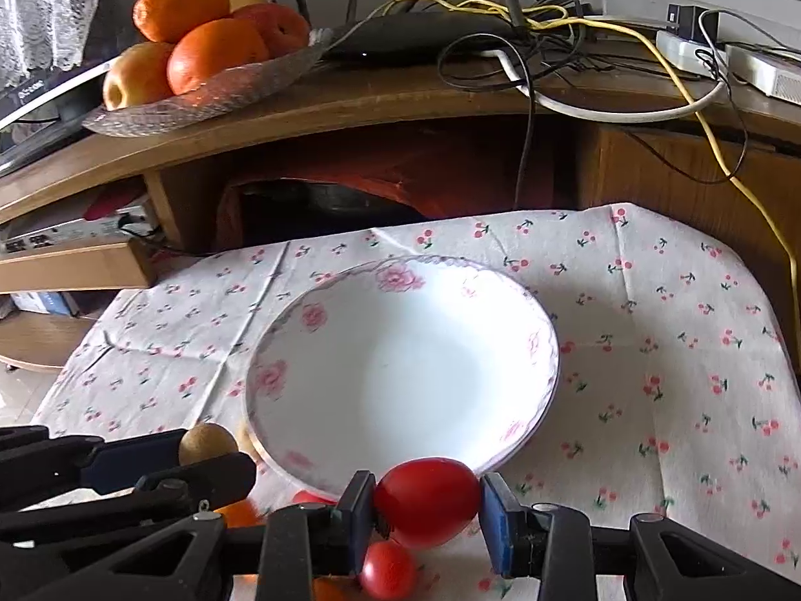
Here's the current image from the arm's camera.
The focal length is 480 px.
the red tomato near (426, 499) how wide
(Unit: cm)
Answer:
2.8 centimetres.
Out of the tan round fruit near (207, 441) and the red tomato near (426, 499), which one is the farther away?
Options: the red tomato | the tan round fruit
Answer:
the tan round fruit
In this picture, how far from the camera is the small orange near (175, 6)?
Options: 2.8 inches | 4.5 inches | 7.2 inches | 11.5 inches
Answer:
11.5 inches
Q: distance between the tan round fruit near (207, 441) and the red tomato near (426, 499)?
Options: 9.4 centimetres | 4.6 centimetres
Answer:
9.4 centimetres
